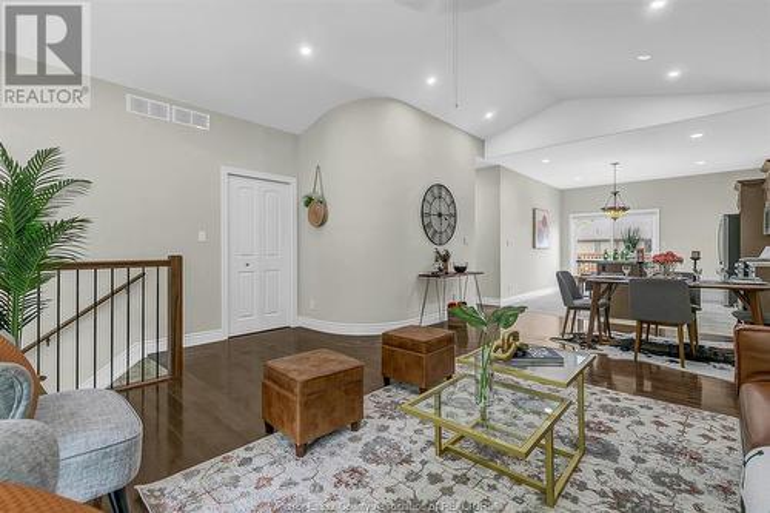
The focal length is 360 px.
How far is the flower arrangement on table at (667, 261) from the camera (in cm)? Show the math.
Opposite edges: (653, 255), (673, 272)
Actual span ~ 30.9 cm
Span in the image = sqrt((673 - 653)**2 + (272 - 255)**2) = 26 px
Distance from the camera = focal length * actual span / span in the image = 360 * 30.9 / 26 = 427.8 cm
